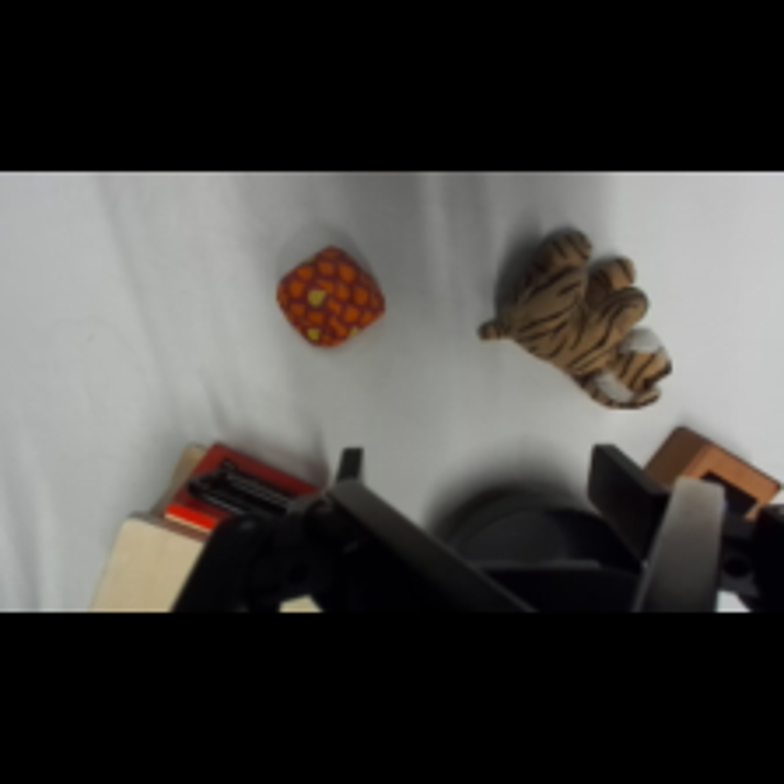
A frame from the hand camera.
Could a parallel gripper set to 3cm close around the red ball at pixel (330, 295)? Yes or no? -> no
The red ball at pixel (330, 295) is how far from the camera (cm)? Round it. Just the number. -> 27
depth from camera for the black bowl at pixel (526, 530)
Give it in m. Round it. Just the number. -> 0.39
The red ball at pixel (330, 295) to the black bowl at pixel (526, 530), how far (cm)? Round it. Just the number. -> 28
